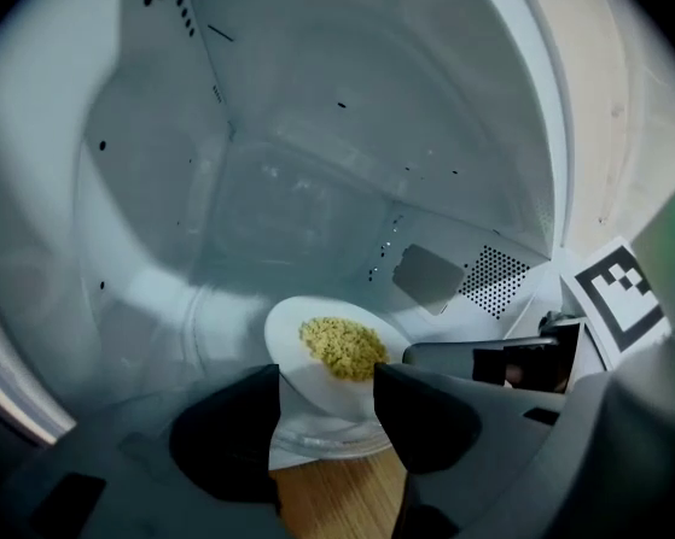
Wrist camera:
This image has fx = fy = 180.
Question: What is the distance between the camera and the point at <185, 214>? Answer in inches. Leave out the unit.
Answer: 6.0

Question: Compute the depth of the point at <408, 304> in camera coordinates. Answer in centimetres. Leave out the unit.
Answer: 26.0

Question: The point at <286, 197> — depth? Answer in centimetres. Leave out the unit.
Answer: 25.6

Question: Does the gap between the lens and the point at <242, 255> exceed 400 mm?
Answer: no

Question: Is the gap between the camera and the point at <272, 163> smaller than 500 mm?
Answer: yes

